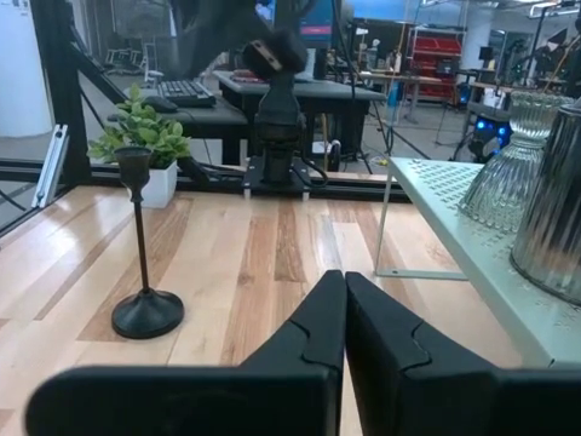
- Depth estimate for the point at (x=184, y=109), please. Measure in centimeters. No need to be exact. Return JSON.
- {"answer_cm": 111}
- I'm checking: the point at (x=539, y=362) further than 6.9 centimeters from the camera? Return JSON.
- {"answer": true}
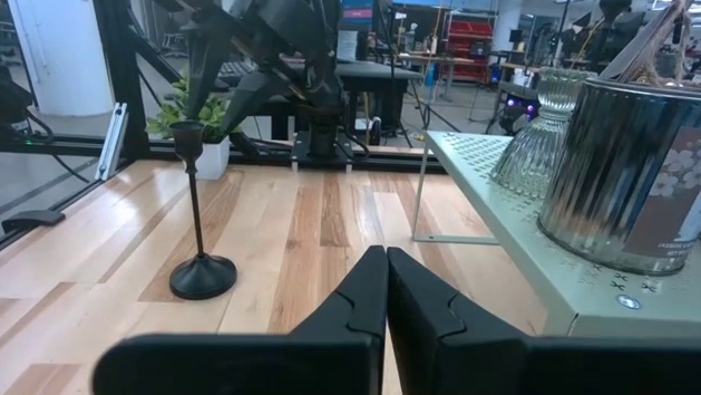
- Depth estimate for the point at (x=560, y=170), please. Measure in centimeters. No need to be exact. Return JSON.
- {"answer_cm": 21}
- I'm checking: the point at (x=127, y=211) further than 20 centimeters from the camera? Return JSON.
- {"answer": true}
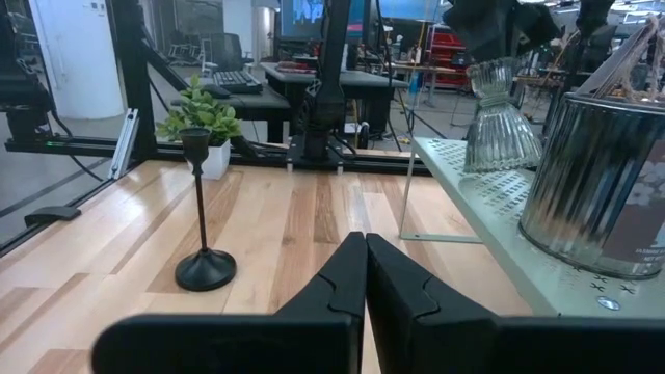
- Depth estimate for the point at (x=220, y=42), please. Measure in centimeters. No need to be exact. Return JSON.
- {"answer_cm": 385}
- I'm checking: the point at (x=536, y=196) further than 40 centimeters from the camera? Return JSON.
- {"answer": false}
